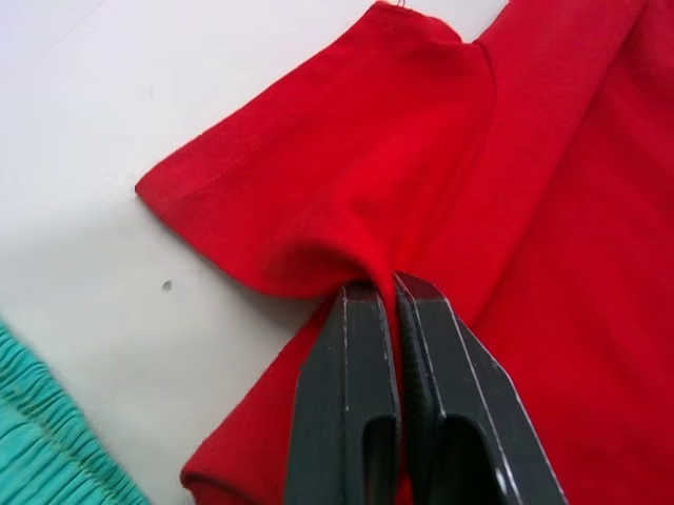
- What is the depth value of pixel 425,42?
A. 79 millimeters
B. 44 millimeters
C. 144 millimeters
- C.
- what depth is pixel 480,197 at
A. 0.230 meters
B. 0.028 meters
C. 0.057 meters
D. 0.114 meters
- D.
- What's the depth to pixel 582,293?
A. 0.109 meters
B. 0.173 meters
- A.
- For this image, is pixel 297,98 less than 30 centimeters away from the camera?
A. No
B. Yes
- B.
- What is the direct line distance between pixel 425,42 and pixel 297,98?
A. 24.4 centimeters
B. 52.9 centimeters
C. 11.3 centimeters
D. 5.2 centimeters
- D.
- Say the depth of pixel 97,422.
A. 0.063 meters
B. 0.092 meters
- B.
